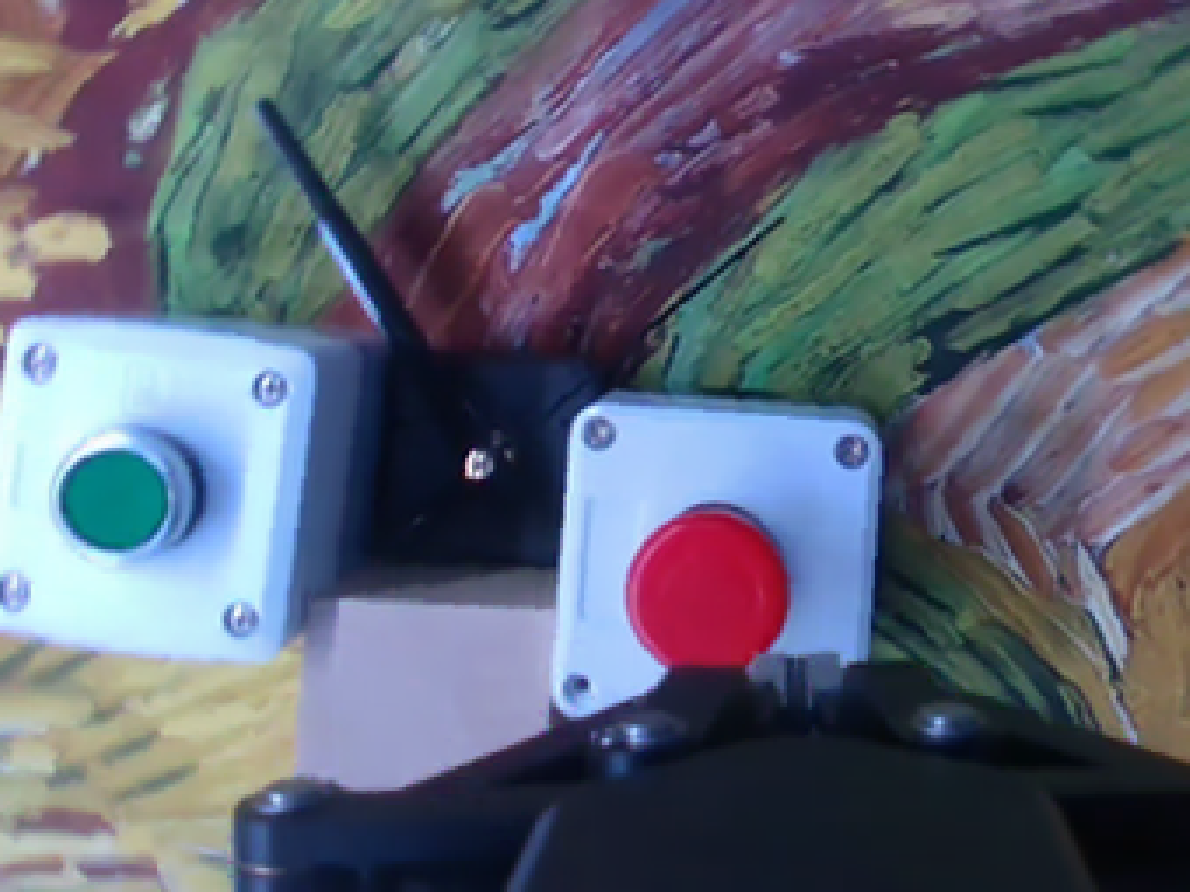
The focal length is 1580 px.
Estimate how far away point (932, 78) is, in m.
0.426
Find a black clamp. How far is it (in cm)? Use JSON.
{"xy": [474, 459], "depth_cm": 39.7}
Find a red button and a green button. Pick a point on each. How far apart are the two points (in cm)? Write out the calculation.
Red button: pixel (705, 585), depth ≈ 32.7 cm
Green button: pixel (117, 494), depth ≈ 34.3 cm
Gap across the image ≈ 12.9 cm
Depth gap = 34.3 - 32.7 = 1.6 cm
Distance = √(gap across the image² + depth gap²) = √(12.9² + 1.6²) = 13.0 cm
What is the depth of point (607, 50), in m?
0.426
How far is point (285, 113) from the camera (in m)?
0.426
